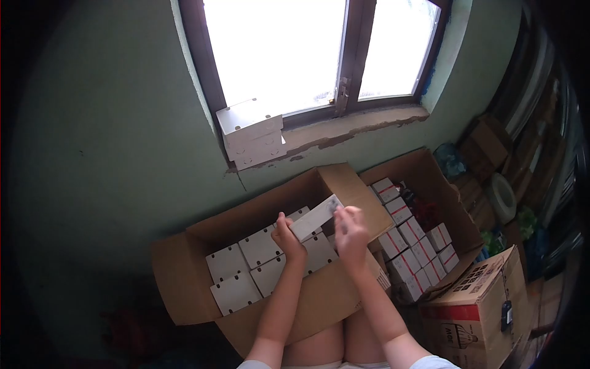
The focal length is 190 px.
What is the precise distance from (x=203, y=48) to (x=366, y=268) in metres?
0.569

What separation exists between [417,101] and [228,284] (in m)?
0.987

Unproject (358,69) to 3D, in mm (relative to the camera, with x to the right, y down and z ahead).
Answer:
(169, -343, 457)

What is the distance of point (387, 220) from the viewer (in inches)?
22.03

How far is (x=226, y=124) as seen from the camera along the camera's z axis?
0.375 metres

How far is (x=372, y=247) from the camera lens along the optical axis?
67.2cm

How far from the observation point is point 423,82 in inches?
22.51

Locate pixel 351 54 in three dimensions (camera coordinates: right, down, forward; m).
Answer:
(0.139, -0.359, 0.404)

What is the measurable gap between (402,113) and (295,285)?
0.685 metres

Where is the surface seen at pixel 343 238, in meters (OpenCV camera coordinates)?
(0.091, 0.107, 0.381)

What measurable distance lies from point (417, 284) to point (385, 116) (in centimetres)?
71.8

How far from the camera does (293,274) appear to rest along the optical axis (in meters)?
0.394

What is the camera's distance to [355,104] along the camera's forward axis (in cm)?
57.6

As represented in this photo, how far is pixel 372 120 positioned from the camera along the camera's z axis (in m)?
0.575

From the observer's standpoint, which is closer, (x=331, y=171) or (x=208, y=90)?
(x=208, y=90)

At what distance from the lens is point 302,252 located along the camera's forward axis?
1.320 feet

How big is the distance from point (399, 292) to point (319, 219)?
625 mm

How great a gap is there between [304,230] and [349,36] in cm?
49.2

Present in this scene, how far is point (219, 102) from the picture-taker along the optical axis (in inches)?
15.40
